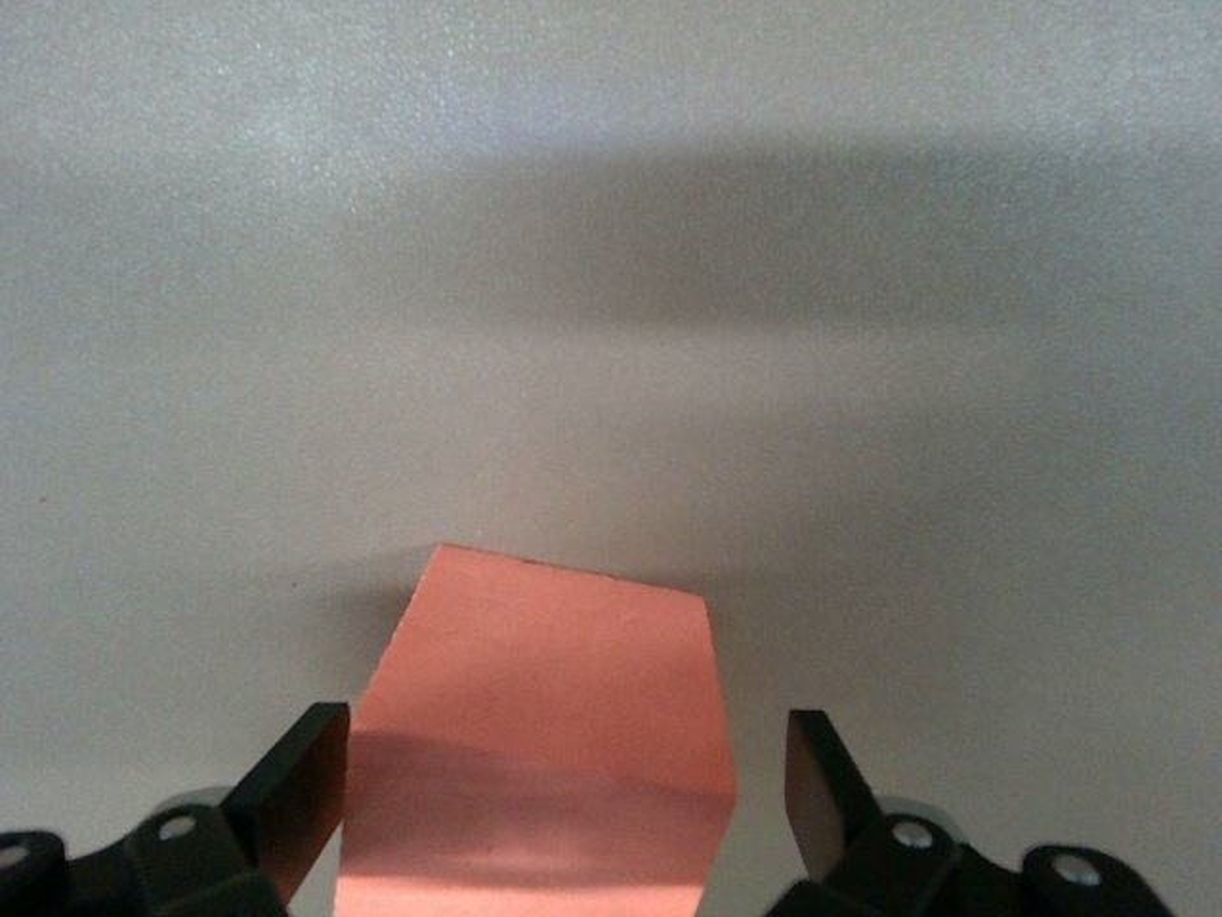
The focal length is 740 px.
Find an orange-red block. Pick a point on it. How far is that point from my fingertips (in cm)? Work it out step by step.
Where the fingertips would meet: pixel (570, 746), depth ≈ 16.4 cm
Orange-red block: pixel (541, 772), depth ≈ 11.8 cm
Forward = object depth - fingertip depth = 11.8 - 16.4 = -4.6 cm
Right of the fingertips ≈ -0.2 cm
Down from the fingertips ≈ -1.3 cm
Straight-line distance = √(forward² + right² + down²) = √((-4.6)² + (-0.2)² + (-1.3)²) = 4.8 cm
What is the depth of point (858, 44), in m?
0.13
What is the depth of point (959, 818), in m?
0.20
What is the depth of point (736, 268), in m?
0.14
